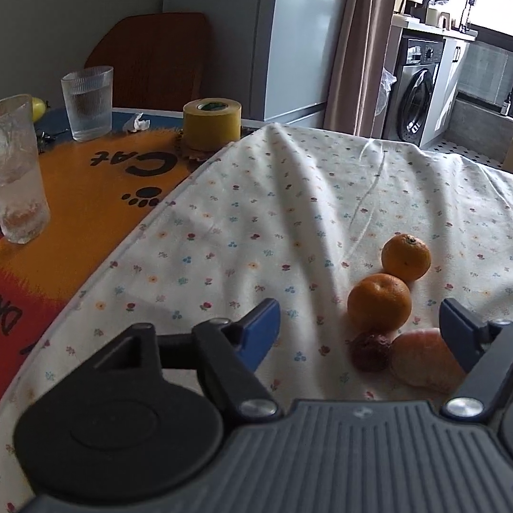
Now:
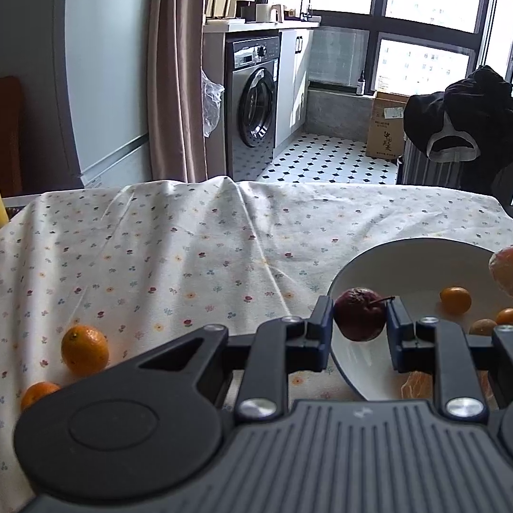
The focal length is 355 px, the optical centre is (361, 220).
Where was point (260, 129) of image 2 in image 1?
[413, 126]
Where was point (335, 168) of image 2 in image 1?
hidden
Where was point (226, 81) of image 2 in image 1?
[396, 74]
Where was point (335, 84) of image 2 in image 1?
[480, 100]
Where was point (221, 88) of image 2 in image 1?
[394, 78]
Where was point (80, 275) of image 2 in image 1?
[360, 199]
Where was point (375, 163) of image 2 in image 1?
hidden
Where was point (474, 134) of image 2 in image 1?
out of view
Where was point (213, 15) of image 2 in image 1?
[393, 10]
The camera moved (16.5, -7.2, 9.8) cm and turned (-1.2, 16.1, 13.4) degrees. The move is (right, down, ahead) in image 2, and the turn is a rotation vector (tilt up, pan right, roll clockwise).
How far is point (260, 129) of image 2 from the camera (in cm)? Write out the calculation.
Match in image 1: (413, 126)
Lens distortion: too large to triangulate
Depth ~ 185.8 cm
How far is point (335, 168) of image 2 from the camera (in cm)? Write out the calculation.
Match in image 1: hidden, so can't triangulate
Depth ~ 227.7 cm
